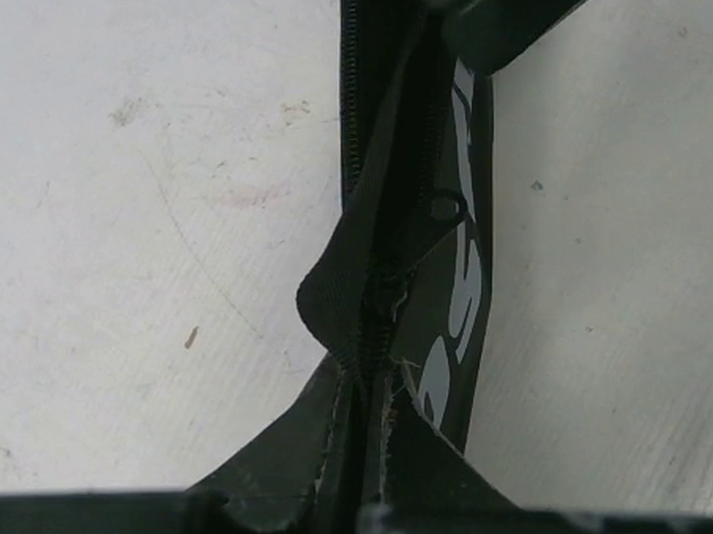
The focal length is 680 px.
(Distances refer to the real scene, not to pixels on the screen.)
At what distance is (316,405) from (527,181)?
0.23 m

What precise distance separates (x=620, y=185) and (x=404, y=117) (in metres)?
0.18

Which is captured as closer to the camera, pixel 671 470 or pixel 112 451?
pixel 671 470

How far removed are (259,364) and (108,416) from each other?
0.289 feet

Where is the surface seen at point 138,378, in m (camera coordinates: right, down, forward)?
(-0.112, 0.058, 0.354)

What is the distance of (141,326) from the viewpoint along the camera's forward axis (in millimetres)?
358

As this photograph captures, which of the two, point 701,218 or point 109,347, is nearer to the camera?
point 701,218

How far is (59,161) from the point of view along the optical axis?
15.20 inches

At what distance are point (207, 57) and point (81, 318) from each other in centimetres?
15.4

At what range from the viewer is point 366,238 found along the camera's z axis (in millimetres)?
133

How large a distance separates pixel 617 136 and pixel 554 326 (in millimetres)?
90

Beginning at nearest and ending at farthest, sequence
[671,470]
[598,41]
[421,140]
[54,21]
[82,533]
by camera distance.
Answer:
[82,533] → [421,140] → [671,470] → [598,41] → [54,21]

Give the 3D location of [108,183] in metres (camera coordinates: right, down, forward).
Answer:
(-0.133, -0.045, 0.375)

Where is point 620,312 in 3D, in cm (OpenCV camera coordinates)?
(11.6, 2.0, 29.2)

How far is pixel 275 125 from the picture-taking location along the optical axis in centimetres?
35.2

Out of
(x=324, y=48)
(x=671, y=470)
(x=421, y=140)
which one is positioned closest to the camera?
(x=421, y=140)

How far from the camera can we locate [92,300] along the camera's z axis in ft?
1.21

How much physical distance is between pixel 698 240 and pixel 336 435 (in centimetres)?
24.5

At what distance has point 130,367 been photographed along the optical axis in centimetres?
35.7

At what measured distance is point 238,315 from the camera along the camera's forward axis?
1.126 ft

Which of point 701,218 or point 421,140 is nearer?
point 421,140

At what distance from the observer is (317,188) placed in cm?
34.1

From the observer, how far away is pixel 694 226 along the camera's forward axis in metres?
0.29
